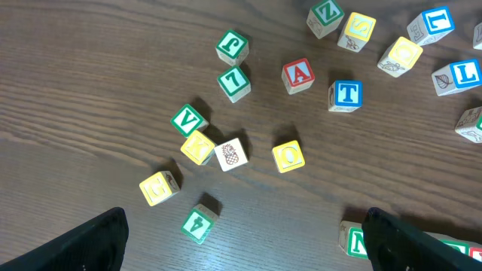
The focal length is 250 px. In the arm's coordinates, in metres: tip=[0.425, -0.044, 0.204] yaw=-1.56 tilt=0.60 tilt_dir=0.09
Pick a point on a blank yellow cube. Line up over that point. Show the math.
Blank yellow cube: pixel (160, 187)
Where the gripper would land: (250, 187)
Offset right in the picture ~ -0.103 m
Offset up in the picture ~ -0.001 m
Picture right, in the arm's axes = (cos(yaw), sin(yaw)) = (cos(-1.56), sin(-1.56)) = (0.011, -1.000)
Picture up, in the arm's axes = (-sin(yaw), cos(yaw)) = (1.000, 0.011)
Move = offset right * picture right + offset up * picture up = -0.103 * (0.011, -1.000) + (-0.001) * (1.000, 0.011) = (-0.002, 0.103) m
Target = tip + move = (0.425, -0.044) + (-0.002, 0.103) = (0.423, 0.059) m
Length of the move = sqrt((-0.002)**2 + 0.103**2) = 0.103 m
Lined up before the move (within 0.02 m)? 0.103 >= 0.02, so no
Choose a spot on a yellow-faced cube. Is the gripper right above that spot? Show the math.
Yellow-faced cube: pixel (287, 153)
Where the gripper would land: (250, 187)
Offset right in the picture ~ 0.042 m
Offset up in the picture ~ 0.041 m
Picture right, in the arm's axes = (cos(yaw), sin(yaw)) = (cos(-1.56), sin(-1.56)) = (0.011, -1.000)
Picture up, in the arm's axes = (-sin(yaw), cos(yaw)) = (1.000, 0.011)
Move = offset right * picture right + offset up * picture up = 0.042 * (0.011, -1.000) + 0.041 * (1.000, 0.011) = (0.041, -0.042) m
Target = tip + move = (0.425, -0.044) + (0.041, -0.042) = (0.466, -0.086) m
Length of the move = sqrt(0.041**2 + (-0.042)**2) = 0.059 m
Lined up (within 0.02 m)? 0.059 >= 0.02, so no
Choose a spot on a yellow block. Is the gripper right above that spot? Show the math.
Yellow block: pixel (360, 22)
Where the gripper would land: (250, 187)
Offset right in the picture ~ 0.129 m
Offset up in the picture ~ 0.195 m
Picture right, in the arm's axes = (cos(yaw), sin(yaw)) = (cos(-1.56), sin(-1.56)) = (0.011, -1.000)
Picture up, in the arm's axes = (-sin(yaw), cos(yaw)) = (1.000, 0.011)
Move = offset right * picture right + offset up * picture up = 0.129 * (0.011, -1.000) + 0.195 * (1.000, 0.011) = (0.196, -0.127) m
Target = tip + move = (0.425, -0.044) + (0.196, -0.127) = (0.621, -0.171) m
Length of the move = sqrt(0.196**2 + (-0.127)**2) = 0.234 m
Lined up (within 0.02 m)? 0.234 >= 0.02, so no
